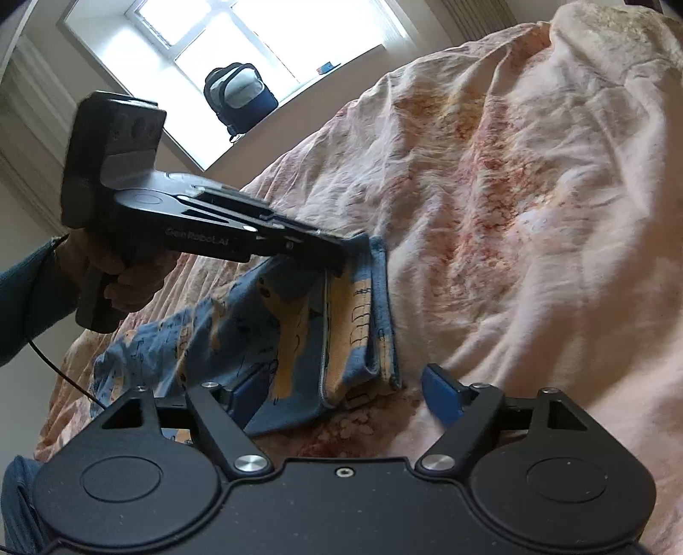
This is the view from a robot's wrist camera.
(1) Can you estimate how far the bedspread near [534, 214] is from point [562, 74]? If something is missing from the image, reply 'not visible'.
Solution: 18.0 cm
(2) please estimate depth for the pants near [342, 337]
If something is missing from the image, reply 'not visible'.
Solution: 17.1 cm
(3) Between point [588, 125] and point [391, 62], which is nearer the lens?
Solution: Point [588, 125]
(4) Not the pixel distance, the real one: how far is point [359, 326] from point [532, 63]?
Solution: 34.0 cm
